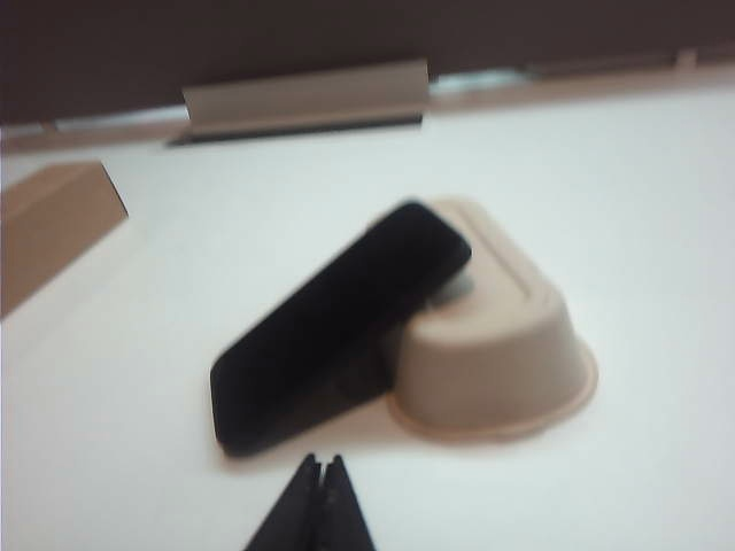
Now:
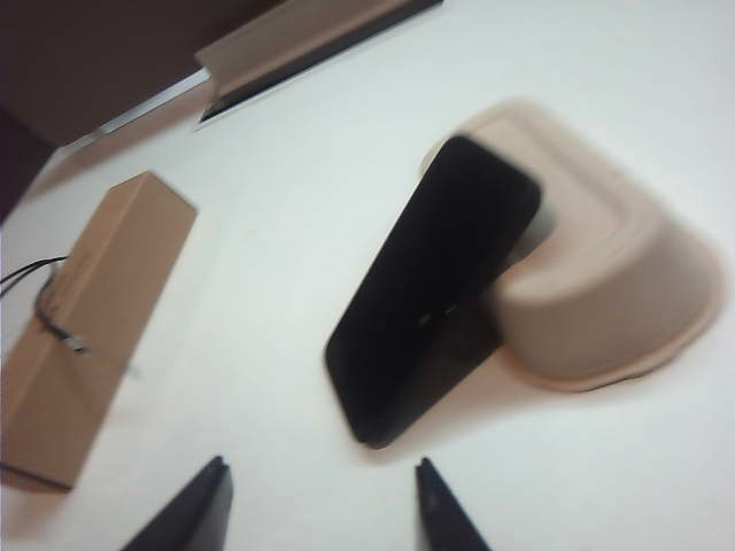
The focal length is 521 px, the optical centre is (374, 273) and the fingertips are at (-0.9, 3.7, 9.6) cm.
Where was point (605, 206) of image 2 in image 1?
[517, 285]
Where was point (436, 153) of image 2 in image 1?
[391, 213]
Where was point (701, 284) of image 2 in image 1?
[575, 375]
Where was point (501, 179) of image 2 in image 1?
[439, 238]
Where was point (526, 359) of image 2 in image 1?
[410, 405]
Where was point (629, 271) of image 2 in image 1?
[524, 339]
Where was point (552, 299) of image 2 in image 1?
[455, 345]
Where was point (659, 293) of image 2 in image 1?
[542, 369]
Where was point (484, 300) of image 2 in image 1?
[389, 341]
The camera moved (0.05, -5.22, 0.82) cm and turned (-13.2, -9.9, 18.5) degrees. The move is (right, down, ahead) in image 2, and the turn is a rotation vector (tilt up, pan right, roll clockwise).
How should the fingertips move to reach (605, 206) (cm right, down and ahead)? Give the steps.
In image 1: (517, 285)
Lens distortion: small
Corrected for the turn = (517, 285) rotated by (13.2, 9.9, -18.5) degrees = (601, 95)
Parallax in y = 95 - 206 = -111 px
Pixels from centre = 95 - 273 = -178 px
Depth = (focal length * move down - pixels from centre * move ahead) / parallax = (521 * (-5.22) - (-178) * 0.82) / (-111) = (-2719.62 - (-145.96)) / (-111) = -2573.66 / (-111) = 23.2 cm
Right of the camera = (x - centre x) * depth / focal length = (605 - 374) * 23.2 / 521 = 10.3 cm
Down from the camera = (y - centre y) * depth / focal length = (206 - 273) * 23.2 / 521 = -3.0 cm
From the fingertips = (right, down, depth) - fingertips = (10.3, -3.0, 23.2) - (-0.9, 3.7, 9.6) = (11.2, -6.7, 13.6) cm
Would closing now pinch that exact spot? no
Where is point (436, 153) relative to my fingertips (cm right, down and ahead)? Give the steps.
In image 1: (391, 213)
Lens distortion: small
Corrected for the turn = (391, 213) rotated by (13.2, 9.9, -18.5) degrees = (443, 68)
Parallax in y = 68 - 153 = -85 px
Pixels from centre = 68 - 273 = -205 px
Depth = (focal length * move down - pixels from centre * move ahead) / parallax = (521 * (-5.22) - (-205) * 0.82) / (-85) = (-2719.62 - (-168.1)) / (-85) = -2551.52 / (-85) = 30.0 cm
Right of the camera = (x - centre x) * depth / focal length = (436 - 374) * 30.0 / 521 = 3.6 cm
Down from the camera = (y - centre y) * depth / focal length = (153 - 273) * 30.0 / 521 = -6.9 cm
From the fingertips = (right, down, depth) - fingertips = (3.6, -6.9, 30.0) - (-0.9, 3.7, 9.6) = (4.5, -10.6, 20.4) cm
Would closing now pinch that exact spot? no
